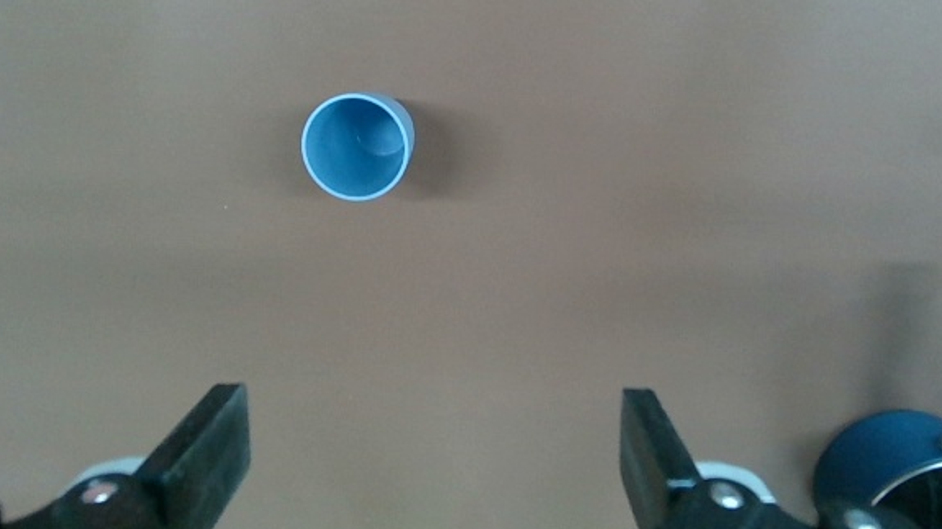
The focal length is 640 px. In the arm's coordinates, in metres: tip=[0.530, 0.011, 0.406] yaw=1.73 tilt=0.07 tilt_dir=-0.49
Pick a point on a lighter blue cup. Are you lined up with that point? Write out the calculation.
Lighter blue cup: pixel (356, 141)
Going straight down, the gripper lands at: (486, 160)
Gap right in the picture ≈ -0.112 m
Gap up in the picture ≈ 0.020 m
Picture right, in the arm's axes = (cos(yaw), sin(yaw)) = (cos(1.73), sin(1.73)) = (-0.159, 0.987)
Picture up, in the arm's axes = (-sin(yaw), cos(yaw)) = (-0.987, -0.159)
Move = gap right × picture right + gap up × picture up = -0.112 × (-0.159, 0.987) + 0.020 × (-0.987, -0.159) = (-0.002, -0.114) m
New position = tip + move = (0.530, 0.011) + (-0.002, -0.114) = (0.528, -0.103) m
Distance to move = √((-0.002)² + (-0.114)²) = 0.114 m
Lined up (within 0.02 m)? 0.114 ≥ 0.02, so no
